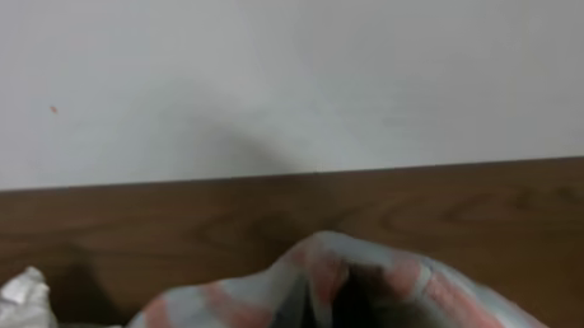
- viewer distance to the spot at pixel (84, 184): 68.2 centimeters
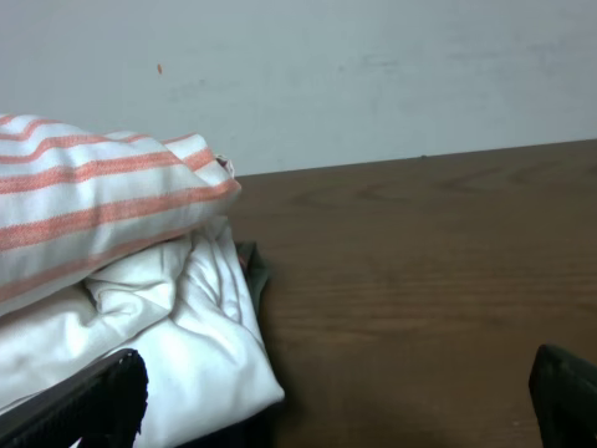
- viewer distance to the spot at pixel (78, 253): 18.4 centimeters
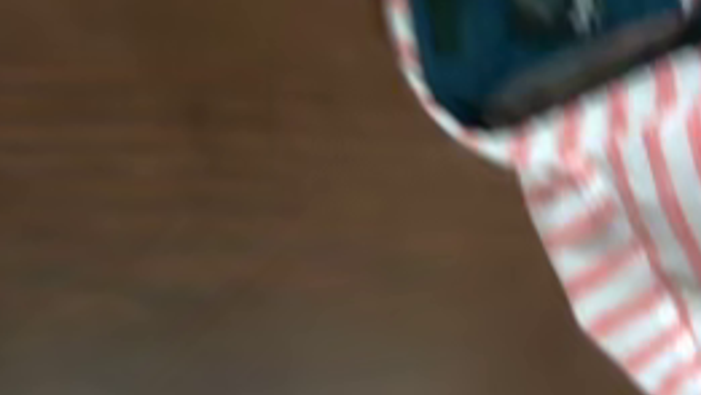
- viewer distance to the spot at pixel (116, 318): 34.2 centimeters
